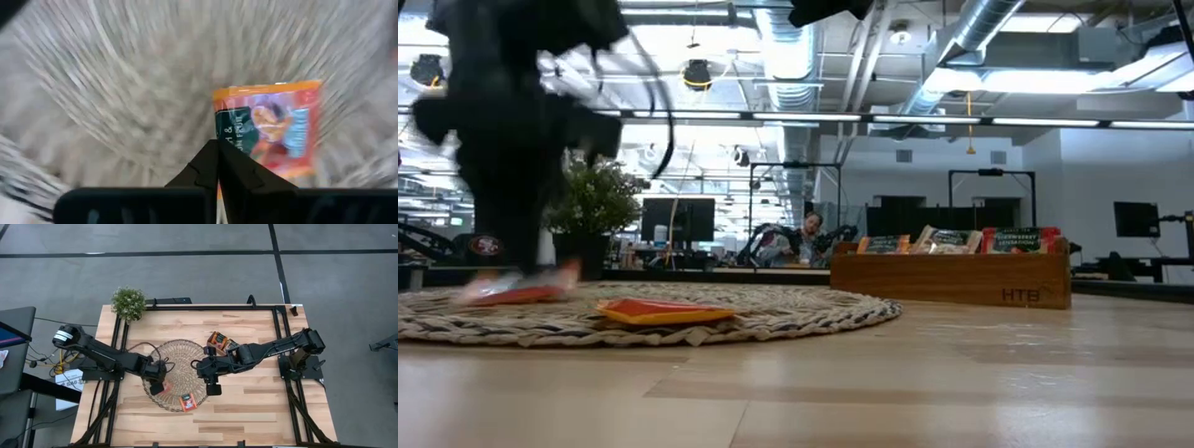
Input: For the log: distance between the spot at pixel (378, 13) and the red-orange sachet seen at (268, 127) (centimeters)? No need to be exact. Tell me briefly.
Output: Estimated: 10 cm.
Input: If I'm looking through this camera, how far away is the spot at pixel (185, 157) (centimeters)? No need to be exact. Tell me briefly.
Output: Roughly 12 cm.
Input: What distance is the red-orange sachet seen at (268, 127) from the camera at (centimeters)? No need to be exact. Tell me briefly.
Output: That's 12 cm.
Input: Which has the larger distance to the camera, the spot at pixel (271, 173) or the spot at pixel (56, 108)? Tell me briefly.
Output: The spot at pixel (56, 108), it's more distant.
